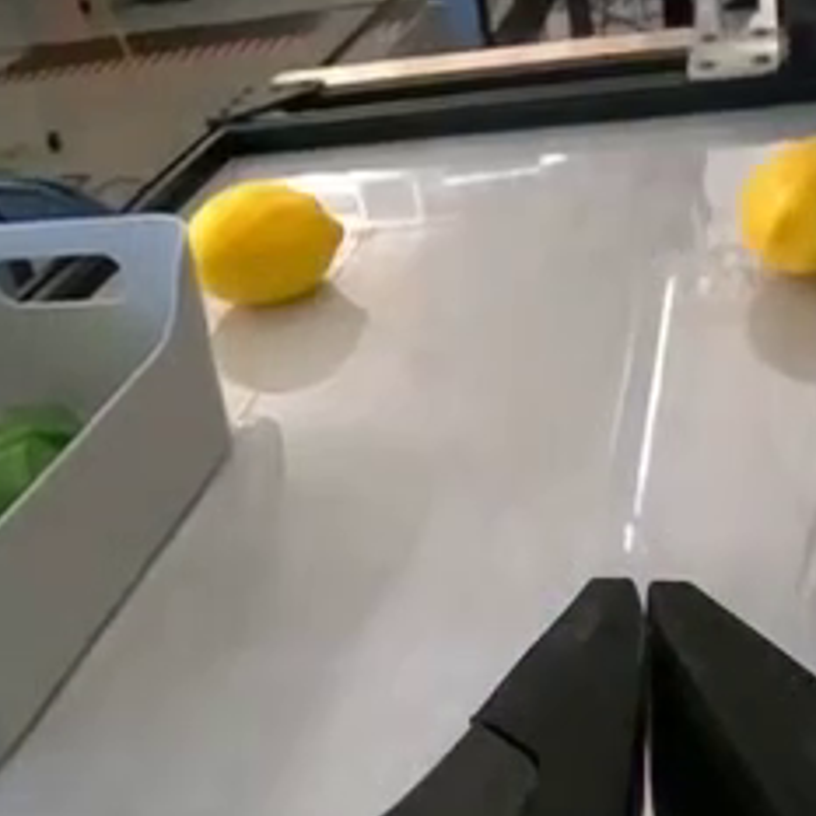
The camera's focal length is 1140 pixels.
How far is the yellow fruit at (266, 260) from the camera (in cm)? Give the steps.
Physical size ≈ 5.1 cm
Edges: (266, 183), (266, 302)
Size in pixels = 302 − 183 = 119 px
Depth = focal length × physical size / size in pixels = 1140 × 5.1 / 119 = 48.9 cm
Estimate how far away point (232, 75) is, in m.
3.85
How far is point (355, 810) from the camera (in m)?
0.26
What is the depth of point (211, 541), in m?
0.36
